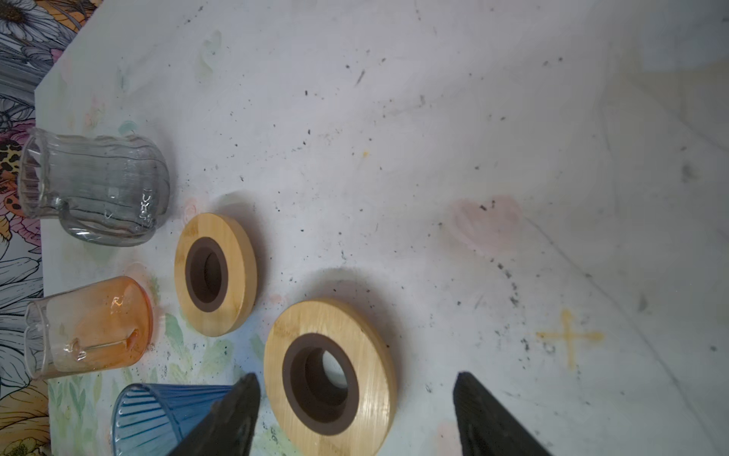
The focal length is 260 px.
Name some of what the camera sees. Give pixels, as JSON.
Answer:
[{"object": "flat round wooden ring", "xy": [329, 375]}]

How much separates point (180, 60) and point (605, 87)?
36.8cm

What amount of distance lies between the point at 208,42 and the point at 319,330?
28.6 cm

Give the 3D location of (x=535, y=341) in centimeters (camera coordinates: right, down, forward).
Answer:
(9.3, 4.9, 13.3)

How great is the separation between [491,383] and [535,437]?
0.097 ft

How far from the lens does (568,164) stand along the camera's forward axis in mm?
125

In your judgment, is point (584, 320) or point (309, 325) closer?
point (584, 320)

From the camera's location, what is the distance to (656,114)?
11.1 centimetres

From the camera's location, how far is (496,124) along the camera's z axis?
140 mm

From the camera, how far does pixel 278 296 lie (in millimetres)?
215

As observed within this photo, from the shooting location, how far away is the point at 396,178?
0.167 meters

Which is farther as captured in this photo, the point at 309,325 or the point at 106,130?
the point at 106,130

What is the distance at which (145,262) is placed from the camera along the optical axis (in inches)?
12.73

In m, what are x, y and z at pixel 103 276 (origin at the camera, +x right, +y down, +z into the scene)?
(-0.384, 0.048, 0.385)

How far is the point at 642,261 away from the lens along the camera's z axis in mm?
114

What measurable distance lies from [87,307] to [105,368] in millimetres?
65

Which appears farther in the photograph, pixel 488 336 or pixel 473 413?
pixel 488 336

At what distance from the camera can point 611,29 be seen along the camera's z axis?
0.386 ft
